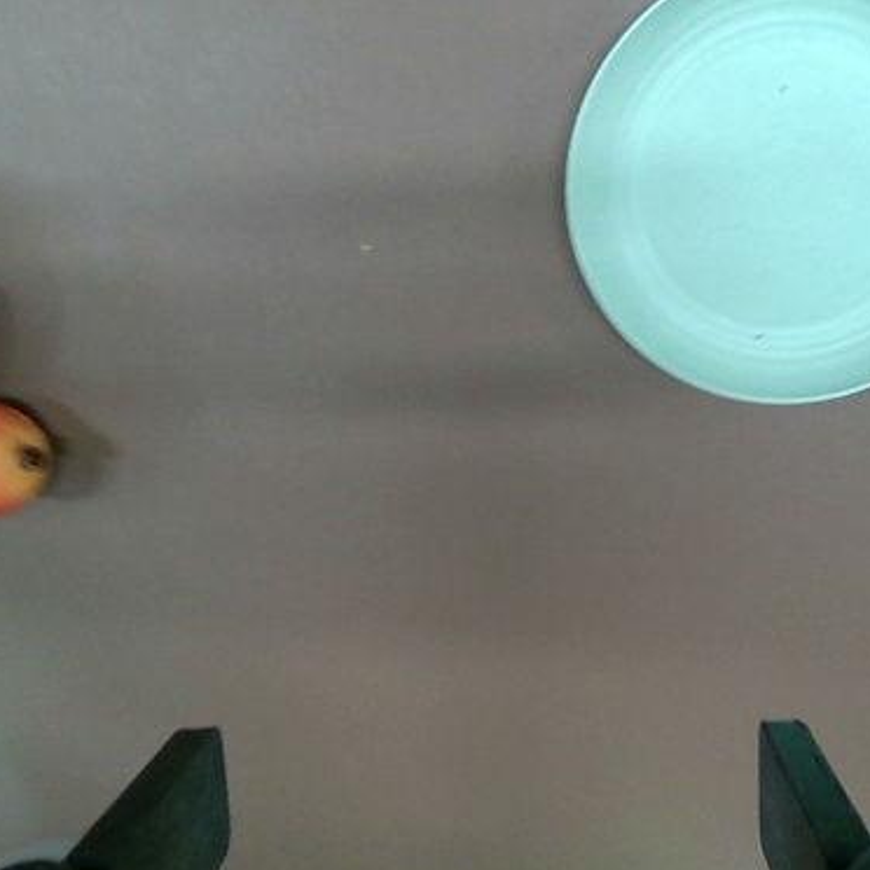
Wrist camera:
1. Quick sanity check: is the green plate at (x=798, y=150) closer than 700 mm to the end effector tips? Reply YES or NO.
YES
